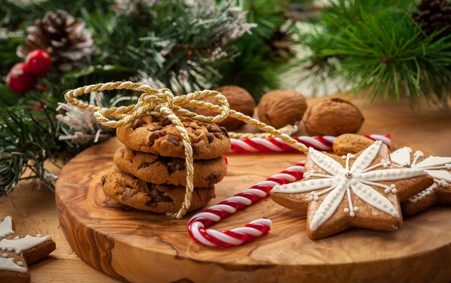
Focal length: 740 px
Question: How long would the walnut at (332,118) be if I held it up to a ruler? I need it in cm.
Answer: 3.9

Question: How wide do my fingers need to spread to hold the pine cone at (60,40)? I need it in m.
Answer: 0.052

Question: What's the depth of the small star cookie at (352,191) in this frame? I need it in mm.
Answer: 369

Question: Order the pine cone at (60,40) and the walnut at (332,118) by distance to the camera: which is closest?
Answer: walnut

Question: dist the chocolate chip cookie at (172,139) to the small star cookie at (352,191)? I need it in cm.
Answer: 9.3

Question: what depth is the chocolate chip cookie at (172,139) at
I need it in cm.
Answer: 36.9

